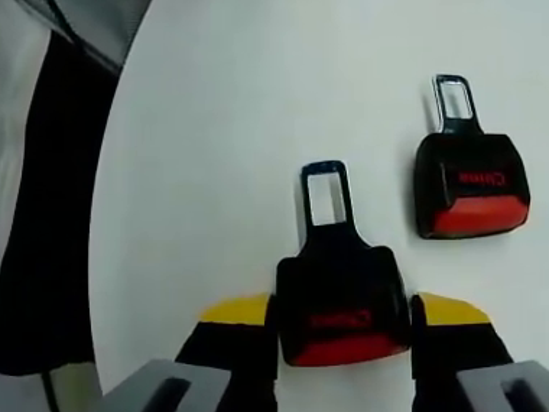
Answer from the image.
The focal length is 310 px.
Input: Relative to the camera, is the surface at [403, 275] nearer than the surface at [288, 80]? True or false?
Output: True
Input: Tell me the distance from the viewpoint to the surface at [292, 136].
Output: In camera coordinates, the surface at [292, 136] has a depth of 15.5 centimeters.
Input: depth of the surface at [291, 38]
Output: The camera is separated from the surface at [291, 38] by 17.9 centimeters.
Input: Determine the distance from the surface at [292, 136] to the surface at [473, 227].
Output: A string stretched from the surface at [292, 136] to the surface at [473, 227] would measure 9.9 centimeters.
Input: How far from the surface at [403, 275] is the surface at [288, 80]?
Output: The actual distance between the surface at [288, 80] and the surface at [403, 275] is close to 12.3 centimeters.
